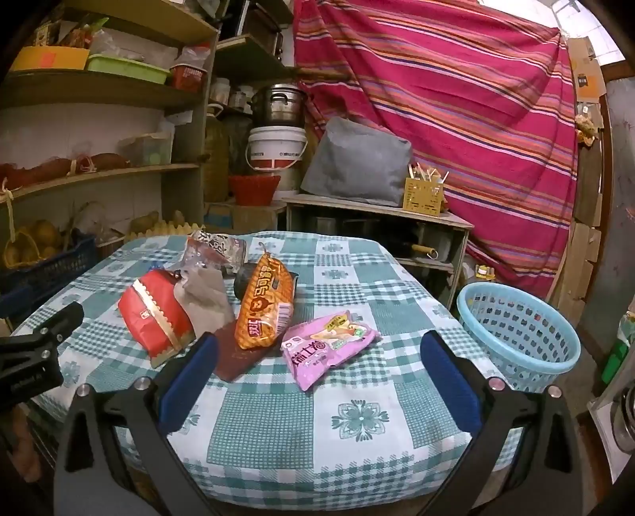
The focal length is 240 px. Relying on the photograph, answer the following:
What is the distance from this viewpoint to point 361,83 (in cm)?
104.7

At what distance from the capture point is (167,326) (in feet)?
0.724

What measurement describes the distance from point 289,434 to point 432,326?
0.742 feet

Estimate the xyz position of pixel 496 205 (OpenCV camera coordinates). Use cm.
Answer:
(96.5, -29.7, 104.5)

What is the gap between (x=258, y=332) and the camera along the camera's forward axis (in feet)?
0.776

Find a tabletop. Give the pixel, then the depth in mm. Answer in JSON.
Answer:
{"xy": [357, 421], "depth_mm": 169}

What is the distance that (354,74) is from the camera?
3.377 feet

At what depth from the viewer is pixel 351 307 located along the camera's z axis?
1.135ft

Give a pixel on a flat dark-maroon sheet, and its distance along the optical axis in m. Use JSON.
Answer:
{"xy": [234, 359], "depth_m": 0.217}

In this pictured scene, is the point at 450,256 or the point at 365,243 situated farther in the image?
the point at 450,256

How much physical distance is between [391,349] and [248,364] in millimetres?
157

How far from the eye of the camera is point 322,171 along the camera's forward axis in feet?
3.599

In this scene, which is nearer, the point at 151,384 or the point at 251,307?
the point at 151,384

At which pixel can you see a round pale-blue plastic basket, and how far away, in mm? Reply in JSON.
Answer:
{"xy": [520, 337], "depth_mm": 351}

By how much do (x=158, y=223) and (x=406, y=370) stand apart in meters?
1.086

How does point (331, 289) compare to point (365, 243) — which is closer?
point (331, 289)

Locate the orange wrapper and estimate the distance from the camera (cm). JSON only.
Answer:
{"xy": [264, 302], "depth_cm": 25.7}

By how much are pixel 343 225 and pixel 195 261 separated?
0.823 metres

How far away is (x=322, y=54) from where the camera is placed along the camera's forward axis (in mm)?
1050

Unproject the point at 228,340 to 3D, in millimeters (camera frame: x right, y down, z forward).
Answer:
(-97, 86, 240)

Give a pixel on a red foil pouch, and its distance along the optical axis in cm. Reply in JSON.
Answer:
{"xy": [155, 318], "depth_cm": 21.7}

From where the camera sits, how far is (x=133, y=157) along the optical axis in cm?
61.6
